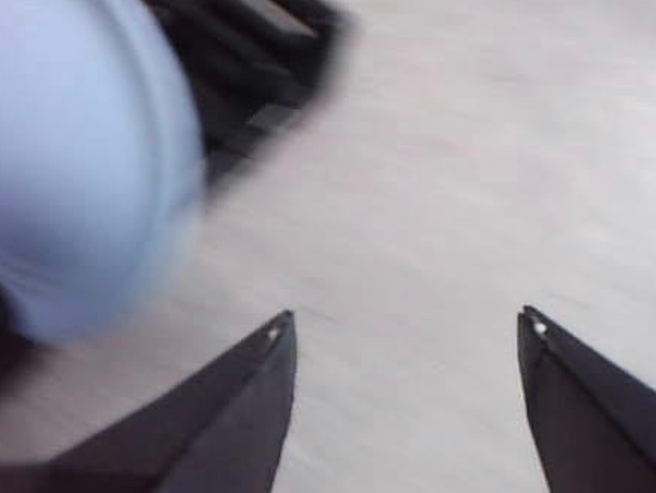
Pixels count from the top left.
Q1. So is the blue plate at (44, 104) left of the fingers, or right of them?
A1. left

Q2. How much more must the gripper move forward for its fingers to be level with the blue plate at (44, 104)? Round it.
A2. 17 centimeters

